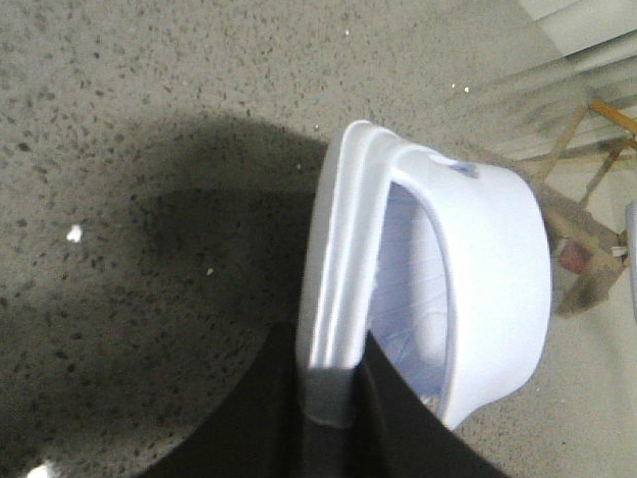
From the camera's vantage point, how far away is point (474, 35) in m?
0.44

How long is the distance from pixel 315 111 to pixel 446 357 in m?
0.14

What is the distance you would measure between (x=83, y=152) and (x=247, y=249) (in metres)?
0.07

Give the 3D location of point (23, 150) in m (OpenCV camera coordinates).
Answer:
(-0.075, -0.023, 0.129)

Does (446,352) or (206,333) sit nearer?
(446,352)

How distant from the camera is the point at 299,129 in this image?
0.22 m

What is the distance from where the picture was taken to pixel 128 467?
13.9 cm

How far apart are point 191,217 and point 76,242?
0.126 ft

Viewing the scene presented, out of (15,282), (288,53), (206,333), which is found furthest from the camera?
(288,53)

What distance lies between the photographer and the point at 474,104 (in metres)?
0.41

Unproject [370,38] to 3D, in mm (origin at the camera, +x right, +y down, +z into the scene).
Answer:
(30, -116, 286)

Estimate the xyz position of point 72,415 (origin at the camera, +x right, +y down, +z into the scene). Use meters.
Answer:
(-0.061, 0.044, 0.129)

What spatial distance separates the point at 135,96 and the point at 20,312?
0.07 meters

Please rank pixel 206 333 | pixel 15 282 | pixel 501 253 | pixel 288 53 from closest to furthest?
1. pixel 15 282
2. pixel 501 253
3. pixel 206 333
4. pixel 288 53

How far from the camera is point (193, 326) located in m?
0.16

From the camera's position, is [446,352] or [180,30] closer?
[446,352]

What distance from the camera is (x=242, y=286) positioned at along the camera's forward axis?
0.18 metres

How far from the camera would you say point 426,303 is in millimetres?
175

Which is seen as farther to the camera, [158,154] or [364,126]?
[158,154]

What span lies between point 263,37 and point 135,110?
78 millimetres

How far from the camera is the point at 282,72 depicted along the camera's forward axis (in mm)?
217

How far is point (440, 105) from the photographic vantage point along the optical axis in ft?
1.16

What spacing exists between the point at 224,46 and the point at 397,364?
0.435 feet
